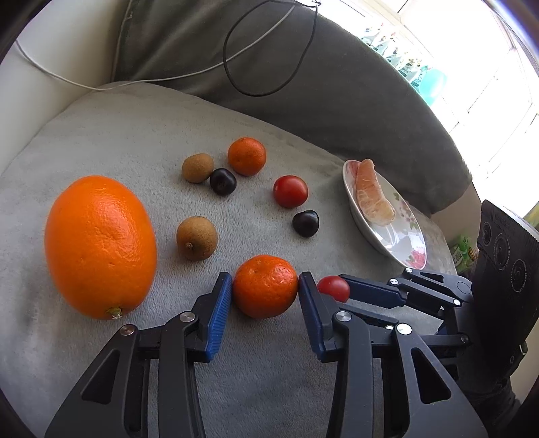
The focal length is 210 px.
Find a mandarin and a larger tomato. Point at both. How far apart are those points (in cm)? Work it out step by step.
Mandarin: at (264, 286), depth ≈ 10.9 cm
Larger tomato: at (290, 190), depth ≈ 18.2 cm
Difference across the image ≈ 6.7 cm
Depth difference = 18.2 − 10.9 = 7.3 cm
Total distance = √(difference across the image² + depth difference²) = √(6.7² + 7.3²) = 9.9 cm
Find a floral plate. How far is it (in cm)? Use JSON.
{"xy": [394, 236], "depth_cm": 26.6}
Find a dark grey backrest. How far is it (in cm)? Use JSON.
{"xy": [337, 87], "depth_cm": 24.8}
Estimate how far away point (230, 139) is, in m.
0.22
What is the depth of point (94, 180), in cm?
7.2
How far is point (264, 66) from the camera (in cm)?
22.8
